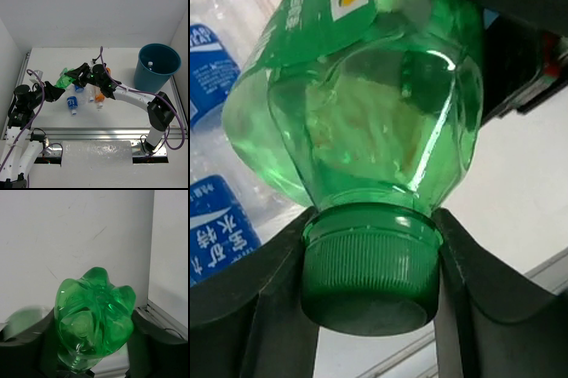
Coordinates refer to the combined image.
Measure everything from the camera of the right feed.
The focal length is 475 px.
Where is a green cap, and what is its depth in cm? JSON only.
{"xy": [367, 274], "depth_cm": 10.1}
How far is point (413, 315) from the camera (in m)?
0.040
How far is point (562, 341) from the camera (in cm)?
3.2
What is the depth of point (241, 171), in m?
0.414
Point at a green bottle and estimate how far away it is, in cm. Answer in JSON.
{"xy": [356, 98], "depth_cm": 13.2}
